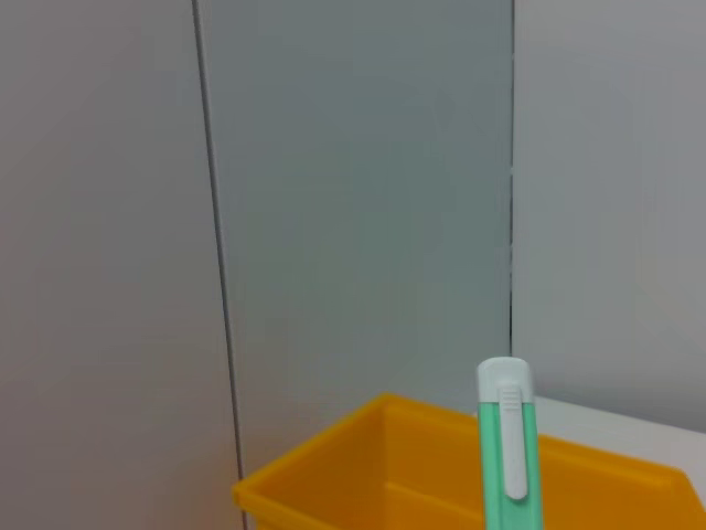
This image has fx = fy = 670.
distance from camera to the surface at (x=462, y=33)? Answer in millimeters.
Looks like 598 mm.

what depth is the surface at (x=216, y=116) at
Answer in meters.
Depth: 0.383 m.

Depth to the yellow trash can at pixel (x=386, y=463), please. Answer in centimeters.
44.1 cm or so.

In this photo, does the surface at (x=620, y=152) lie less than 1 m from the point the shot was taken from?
yep

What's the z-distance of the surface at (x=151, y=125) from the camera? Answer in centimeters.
About 34.9 cm.

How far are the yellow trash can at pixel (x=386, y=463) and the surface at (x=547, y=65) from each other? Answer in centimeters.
I'd say 44.5 cm.

